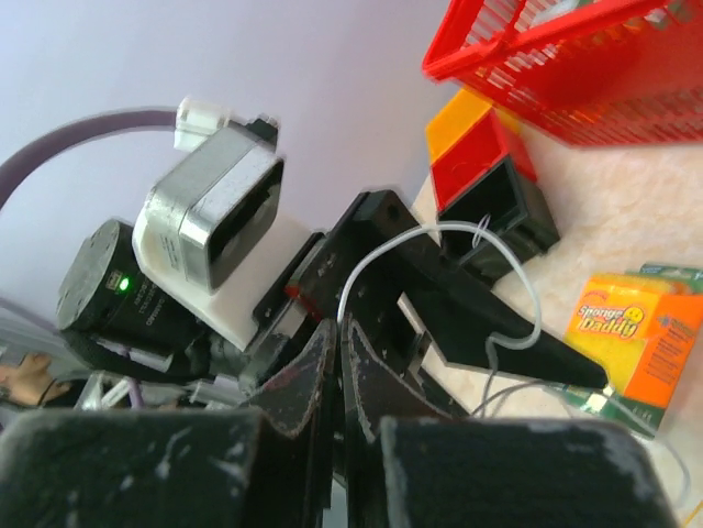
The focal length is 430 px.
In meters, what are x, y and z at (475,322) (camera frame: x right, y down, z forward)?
(0.053, 0.024, 0.184)

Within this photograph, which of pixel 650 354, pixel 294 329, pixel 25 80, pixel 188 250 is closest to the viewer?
pixel 188 250

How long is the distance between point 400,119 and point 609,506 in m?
0.930

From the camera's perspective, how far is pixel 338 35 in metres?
0.811

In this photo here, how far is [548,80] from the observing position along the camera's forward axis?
42.1 centimetres

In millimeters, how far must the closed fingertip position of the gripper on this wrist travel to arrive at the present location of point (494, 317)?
68

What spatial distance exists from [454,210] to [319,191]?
33.5 centimetres

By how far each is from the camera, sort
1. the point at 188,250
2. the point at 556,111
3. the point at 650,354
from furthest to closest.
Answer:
the point at 556,111, the point at 650,354, the point at 188,250

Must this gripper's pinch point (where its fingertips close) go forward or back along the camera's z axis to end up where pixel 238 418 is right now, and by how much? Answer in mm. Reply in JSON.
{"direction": "back", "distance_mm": 115}

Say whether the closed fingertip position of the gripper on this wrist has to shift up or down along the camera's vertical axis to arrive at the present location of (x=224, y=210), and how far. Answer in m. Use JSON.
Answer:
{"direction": "up", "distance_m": 0.038}

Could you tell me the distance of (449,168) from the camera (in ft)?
2.391

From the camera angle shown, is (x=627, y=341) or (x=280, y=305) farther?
(x=627, y=341)

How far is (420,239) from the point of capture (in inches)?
7.34

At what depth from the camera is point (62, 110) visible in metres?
0.704

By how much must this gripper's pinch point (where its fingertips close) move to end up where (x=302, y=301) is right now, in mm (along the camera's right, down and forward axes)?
(-16, -7, 23)

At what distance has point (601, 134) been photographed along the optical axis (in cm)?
49.7

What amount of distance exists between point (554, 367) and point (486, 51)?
32.3cm

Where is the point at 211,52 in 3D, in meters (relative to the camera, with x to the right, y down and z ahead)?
(-0.246, -0.378, 0.750)

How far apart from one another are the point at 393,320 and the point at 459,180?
1.949 feet

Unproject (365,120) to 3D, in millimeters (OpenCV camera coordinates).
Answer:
(28, -298, 872)

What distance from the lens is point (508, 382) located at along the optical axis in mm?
523

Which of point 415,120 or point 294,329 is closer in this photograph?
point 294,329

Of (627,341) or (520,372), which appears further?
(627,341)

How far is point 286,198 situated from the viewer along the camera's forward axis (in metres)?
0.865

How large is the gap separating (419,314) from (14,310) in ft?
2.810

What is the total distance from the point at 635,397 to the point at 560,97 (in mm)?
299

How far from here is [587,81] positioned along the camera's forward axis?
1.301 ft
